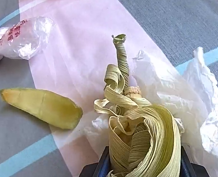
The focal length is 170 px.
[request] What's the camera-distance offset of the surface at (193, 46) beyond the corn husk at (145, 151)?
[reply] 8.7cm.
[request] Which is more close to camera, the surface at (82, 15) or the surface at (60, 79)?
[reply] The surface at (60, 79).
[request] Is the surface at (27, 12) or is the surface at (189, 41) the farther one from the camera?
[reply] The surface at (27, 12).
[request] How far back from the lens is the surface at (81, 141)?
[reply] 13.4cm.
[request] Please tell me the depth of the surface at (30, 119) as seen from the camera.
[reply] 14.5cm.
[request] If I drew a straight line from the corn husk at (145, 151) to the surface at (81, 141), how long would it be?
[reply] 6.6cm.
